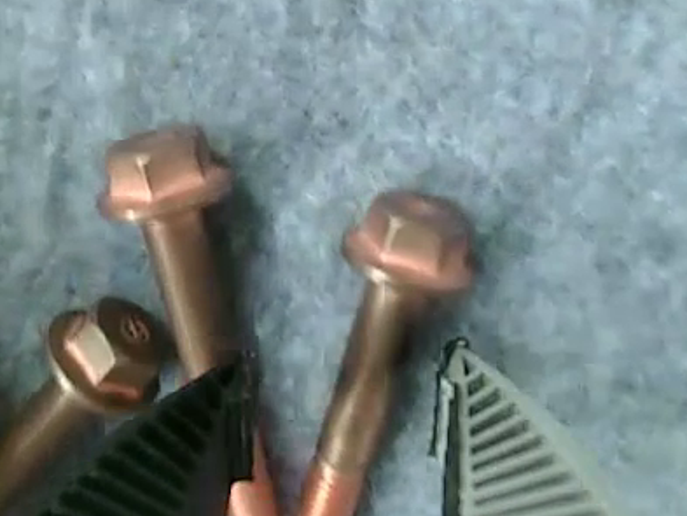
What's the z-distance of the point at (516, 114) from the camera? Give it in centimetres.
11.8 centimetres
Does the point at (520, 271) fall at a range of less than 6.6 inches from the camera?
yes
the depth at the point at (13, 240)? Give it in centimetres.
12.8 centimetres
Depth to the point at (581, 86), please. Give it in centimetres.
11.7 centimetres
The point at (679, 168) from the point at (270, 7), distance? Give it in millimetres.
65 millimetres
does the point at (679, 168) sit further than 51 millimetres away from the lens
yes
